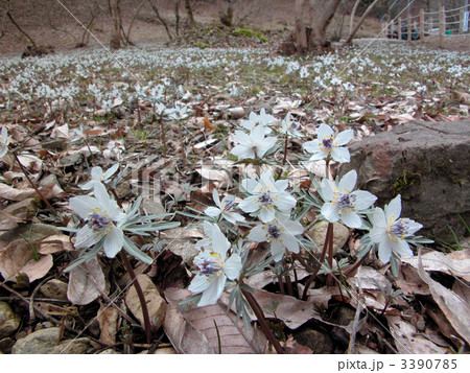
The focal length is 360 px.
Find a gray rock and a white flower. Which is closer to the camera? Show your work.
Gray rock: pixel (49, 344), depth ≈ 11.5 cm
White flower: pixel (214, 265), depth ≈ 9.2 cm
Depths: 9.2 < 11.5
Closer to the camera: white flower
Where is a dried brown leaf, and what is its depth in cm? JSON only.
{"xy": [206, 331], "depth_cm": 11.9}
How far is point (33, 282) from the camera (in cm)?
14.1
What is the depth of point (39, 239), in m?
0.15
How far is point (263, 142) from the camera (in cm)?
12.3
